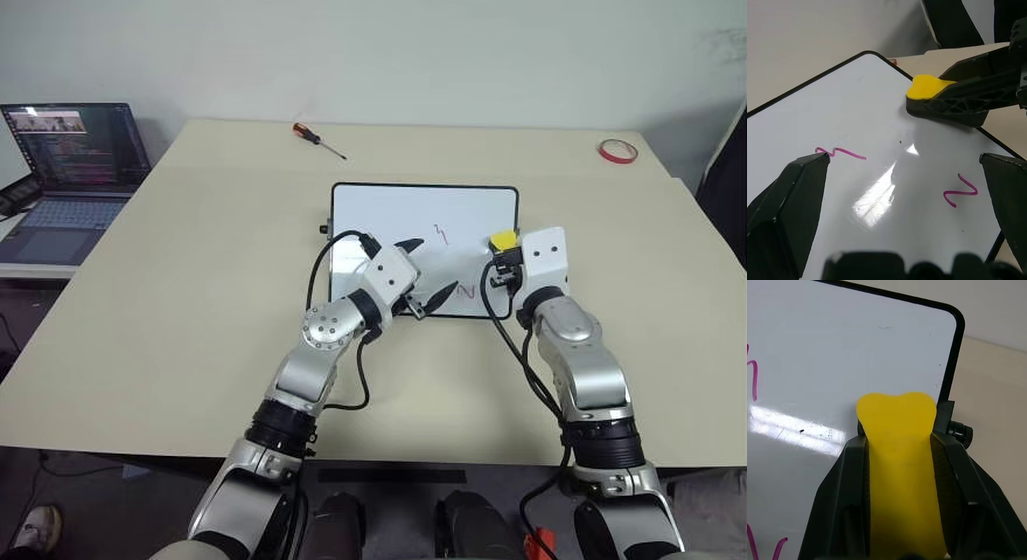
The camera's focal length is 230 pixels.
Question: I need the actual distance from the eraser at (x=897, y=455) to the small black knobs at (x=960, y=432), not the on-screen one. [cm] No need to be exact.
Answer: 5cm

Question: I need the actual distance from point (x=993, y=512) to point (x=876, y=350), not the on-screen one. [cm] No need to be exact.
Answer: 11cm

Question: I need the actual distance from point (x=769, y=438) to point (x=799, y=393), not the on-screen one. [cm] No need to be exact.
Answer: 3cm

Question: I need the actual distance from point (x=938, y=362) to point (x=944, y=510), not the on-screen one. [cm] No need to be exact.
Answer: 9cm

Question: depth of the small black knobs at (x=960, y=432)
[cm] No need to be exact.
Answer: 12cm

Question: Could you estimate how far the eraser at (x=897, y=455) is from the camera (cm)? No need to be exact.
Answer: 9cm

